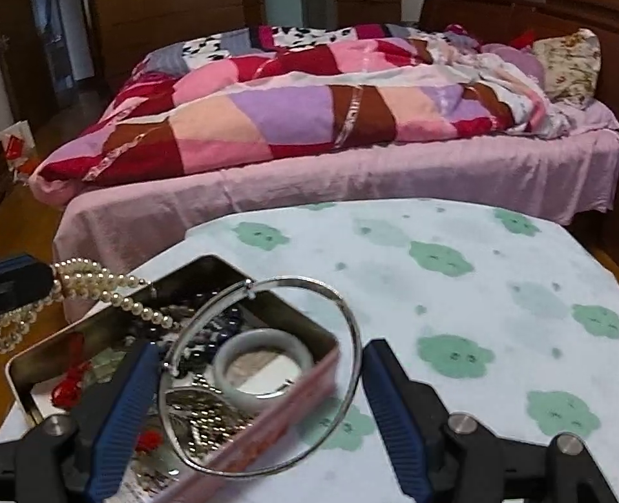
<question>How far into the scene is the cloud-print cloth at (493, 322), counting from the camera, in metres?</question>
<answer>0.321</answer>
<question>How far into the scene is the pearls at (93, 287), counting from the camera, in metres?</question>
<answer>0.175</answer>
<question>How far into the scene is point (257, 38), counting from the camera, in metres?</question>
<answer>1.872</answer>
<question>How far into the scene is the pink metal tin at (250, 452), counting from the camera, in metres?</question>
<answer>0.217</answer>
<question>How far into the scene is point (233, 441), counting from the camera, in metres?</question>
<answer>0.194</answer>
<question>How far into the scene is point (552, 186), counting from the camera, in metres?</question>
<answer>1.110</answer>
